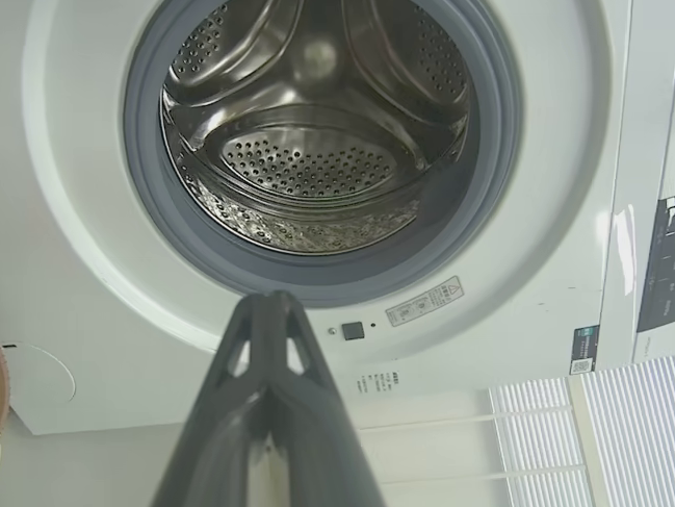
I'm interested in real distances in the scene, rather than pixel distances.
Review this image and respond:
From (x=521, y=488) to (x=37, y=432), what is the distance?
1755 mm

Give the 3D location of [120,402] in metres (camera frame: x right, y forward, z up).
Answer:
(-0.266, 0.596, -0.182)

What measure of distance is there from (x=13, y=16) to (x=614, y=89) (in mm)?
471

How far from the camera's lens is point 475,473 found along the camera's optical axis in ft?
6.36

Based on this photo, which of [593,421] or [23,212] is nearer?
[23,212]

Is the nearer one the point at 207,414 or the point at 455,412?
the point at 207,414

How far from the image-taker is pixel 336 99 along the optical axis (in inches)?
27.66

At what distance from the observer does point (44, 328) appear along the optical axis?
535 millimetres

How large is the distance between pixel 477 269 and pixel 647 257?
15.5cm

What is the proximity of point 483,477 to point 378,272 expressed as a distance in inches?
66.94

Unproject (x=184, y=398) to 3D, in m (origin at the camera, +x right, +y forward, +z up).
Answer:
(-0.183, 0.589, -0.172)

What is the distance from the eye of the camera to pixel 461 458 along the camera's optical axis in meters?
1.96

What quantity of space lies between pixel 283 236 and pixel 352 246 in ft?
0.25

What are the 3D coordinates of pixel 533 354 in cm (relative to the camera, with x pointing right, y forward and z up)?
(20.2, 54.9, -10.6)

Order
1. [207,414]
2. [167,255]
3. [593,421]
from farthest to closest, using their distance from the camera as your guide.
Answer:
1. [593,421]
2. [167,255]
3. [207,414]

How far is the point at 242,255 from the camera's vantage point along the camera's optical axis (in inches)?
21.08

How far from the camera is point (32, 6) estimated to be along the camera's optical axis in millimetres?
371

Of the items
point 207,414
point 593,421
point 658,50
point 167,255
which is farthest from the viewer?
point 593,421

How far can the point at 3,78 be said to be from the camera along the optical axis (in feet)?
1.30

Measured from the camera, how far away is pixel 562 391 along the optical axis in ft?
6.05

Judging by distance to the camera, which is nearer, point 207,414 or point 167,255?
point 207,414

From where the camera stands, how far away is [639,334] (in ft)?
1.79

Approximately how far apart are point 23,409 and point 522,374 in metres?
0.61
